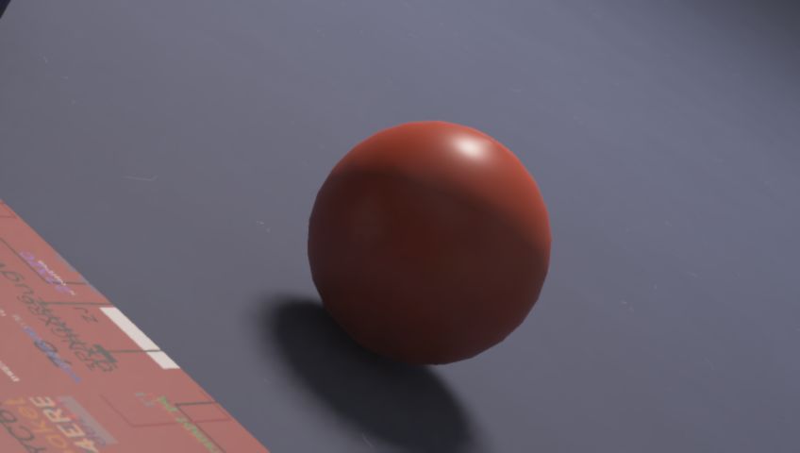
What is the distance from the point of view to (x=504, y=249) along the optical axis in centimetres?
44.9

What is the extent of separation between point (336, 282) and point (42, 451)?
7.19 inches

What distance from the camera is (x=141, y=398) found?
30.9cm

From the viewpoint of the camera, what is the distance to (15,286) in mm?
320

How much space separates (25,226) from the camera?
1.128ft

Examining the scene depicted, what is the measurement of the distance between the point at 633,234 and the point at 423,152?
0.982 ft

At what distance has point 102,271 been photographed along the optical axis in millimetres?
426

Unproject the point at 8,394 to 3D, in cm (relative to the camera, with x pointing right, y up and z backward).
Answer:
(-5.5, -2.4, -28.6)

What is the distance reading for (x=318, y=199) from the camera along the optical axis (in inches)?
18.29

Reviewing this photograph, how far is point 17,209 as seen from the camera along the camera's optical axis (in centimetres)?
43.0

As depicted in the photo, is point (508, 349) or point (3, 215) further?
point (508, 349)

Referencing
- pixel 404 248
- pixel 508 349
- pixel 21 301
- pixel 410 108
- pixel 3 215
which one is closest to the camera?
pixel 21 301

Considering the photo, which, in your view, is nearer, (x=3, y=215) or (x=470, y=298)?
(x=3, y=215)

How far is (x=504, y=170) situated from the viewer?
456 millimetres

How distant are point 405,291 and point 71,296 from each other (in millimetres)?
130

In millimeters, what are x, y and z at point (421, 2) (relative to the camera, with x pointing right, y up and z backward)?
(10, 101, -916)

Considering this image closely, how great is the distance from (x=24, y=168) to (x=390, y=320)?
89 millimetres
